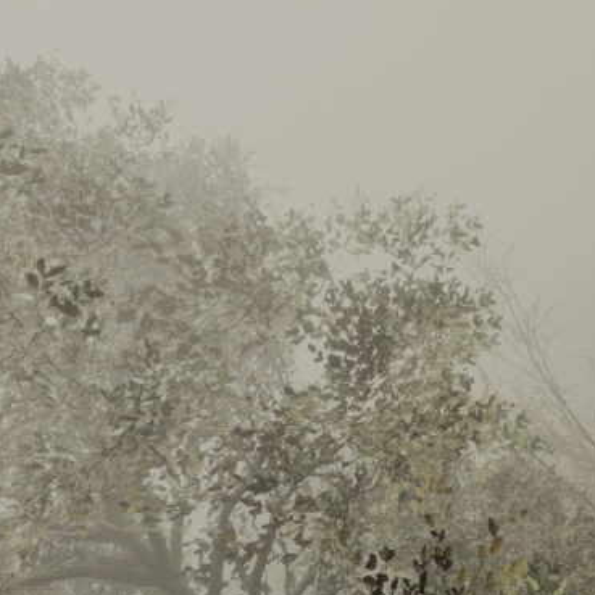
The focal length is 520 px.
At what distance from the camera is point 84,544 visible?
10.2 meters

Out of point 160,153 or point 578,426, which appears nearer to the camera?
point 160,153

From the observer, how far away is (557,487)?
11.7m

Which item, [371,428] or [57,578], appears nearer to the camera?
[371,428]

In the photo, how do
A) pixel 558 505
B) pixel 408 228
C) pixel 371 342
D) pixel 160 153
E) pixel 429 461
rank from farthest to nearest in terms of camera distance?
pixel 558 505 > pixel 160 153 > pixel 408 228 > pixel 371 342 > pixel 429 461

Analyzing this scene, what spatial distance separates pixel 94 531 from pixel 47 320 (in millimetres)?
5389

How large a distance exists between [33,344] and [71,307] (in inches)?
33.8

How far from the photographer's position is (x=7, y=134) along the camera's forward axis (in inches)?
191

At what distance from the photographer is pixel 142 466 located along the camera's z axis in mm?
6706

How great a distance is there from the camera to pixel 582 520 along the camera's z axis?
11650mm

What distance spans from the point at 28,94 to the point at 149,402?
185 inches

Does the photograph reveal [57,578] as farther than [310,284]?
Yes

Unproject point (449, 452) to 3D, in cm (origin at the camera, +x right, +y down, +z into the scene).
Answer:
(165, 163, 553)

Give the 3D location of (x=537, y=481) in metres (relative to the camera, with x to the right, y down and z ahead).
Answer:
(5.70, 4.27, 12.00)

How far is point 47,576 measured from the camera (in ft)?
25.0

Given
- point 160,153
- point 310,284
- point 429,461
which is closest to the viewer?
point 429,461

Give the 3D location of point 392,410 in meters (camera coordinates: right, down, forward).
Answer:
(1.35, 1.52, 7.15)

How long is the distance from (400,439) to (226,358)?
7.83 feet

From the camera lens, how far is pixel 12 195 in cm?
498

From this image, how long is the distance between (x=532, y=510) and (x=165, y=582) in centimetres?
868

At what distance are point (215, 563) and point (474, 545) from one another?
670 centimetres

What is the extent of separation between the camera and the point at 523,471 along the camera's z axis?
12.3 metres

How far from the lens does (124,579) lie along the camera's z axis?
26.2 ft
